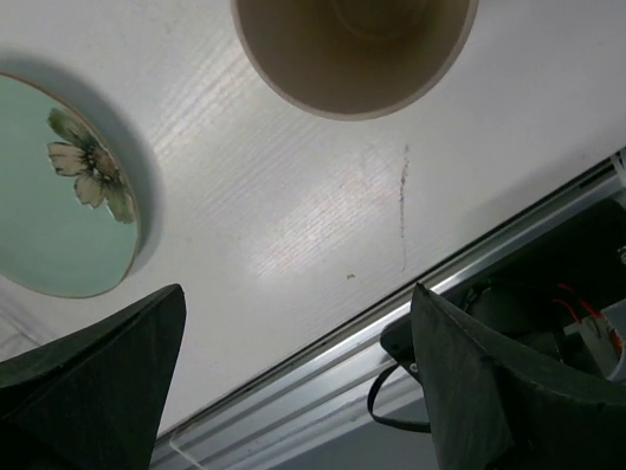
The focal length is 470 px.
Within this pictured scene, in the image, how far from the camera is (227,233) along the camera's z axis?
0.38 meters

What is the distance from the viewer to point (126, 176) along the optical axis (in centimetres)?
34.6

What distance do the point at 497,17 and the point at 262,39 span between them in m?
0.16

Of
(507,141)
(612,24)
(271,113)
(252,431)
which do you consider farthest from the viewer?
(252,431)

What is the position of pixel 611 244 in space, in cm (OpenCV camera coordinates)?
(19.8, 0.6, 30.6)

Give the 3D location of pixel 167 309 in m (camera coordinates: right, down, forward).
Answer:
(-0.042, 0.021, 0.132)

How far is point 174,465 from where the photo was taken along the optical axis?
55.0cm

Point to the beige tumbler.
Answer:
[356,30]

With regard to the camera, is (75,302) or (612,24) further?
(75,302)

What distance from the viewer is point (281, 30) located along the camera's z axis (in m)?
0.19

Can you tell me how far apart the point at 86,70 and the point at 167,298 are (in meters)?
0.27

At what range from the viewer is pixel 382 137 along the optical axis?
313 mm

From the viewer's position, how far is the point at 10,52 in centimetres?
34.1

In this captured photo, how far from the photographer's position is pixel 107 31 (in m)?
0.32

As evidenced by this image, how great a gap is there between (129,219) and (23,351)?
0.872 ft

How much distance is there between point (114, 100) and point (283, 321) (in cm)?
22.3

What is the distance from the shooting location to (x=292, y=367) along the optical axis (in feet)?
1.42

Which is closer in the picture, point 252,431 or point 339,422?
point 339,422
